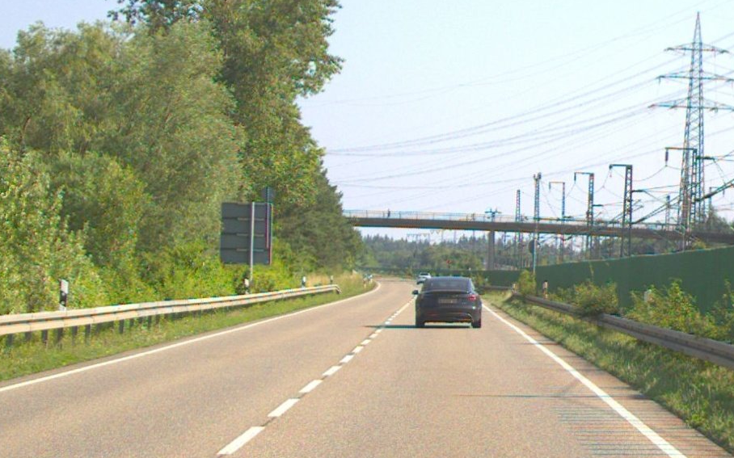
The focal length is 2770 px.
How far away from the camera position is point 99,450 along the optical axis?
76.0 ft

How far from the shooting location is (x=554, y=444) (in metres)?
24.6

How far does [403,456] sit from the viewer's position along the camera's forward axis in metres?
22.5

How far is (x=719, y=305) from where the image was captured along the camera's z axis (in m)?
41.5

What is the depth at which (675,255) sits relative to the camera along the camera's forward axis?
5105 cm
